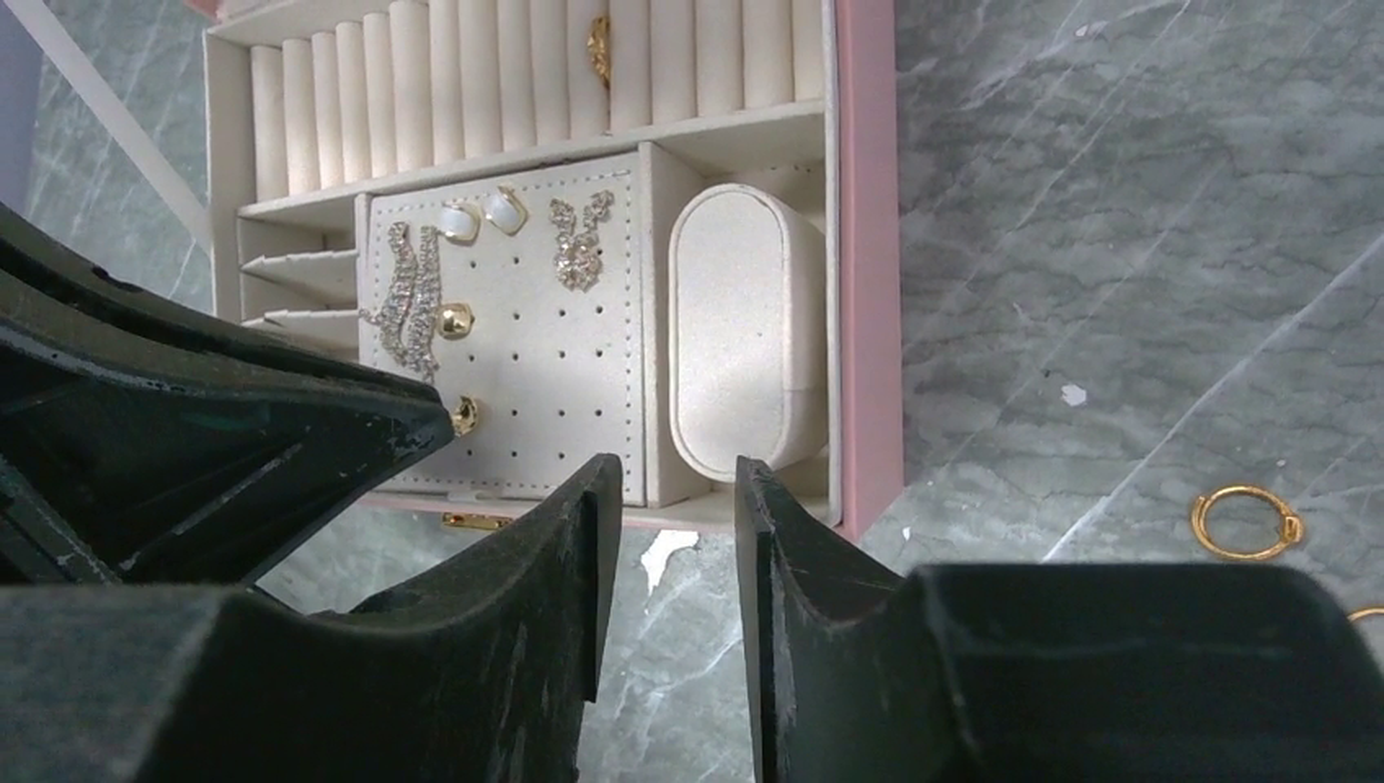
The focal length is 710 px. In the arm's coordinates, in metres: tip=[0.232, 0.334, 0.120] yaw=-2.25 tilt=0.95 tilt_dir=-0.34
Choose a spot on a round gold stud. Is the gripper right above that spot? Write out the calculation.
Round gold stud: at (454, 318)
Spot straight below the gripper: (722, 465)
Offset right in the image ~ -0.091 m
Offset up in the image ~ 0.040 m
Image right, in the arm's axes = (cos(yaw), sin(yaw)) = (cos(-2.25), sin(-2.25)) = (-0.628, -0.778)
Image up, in the arm's axes = (-sin(yaw), cos(yaw)) = (0.778, -0.628)
Move = offset right * image right + offset up * image up = -0.091 * (-0.628, -0.778) + 0.040 * (0.778, -0.628) = (0.088, 0.046) m
Goal = tip + move = (0.232, 0.334) + (0.088, 0.046) = (0.320, 0.380) m
Length of the move = sqrt(0.088**2 + 0.046**2) = 0.099 m
Lined up (within 0.02 m)? 0.099 >= 0.02, so no
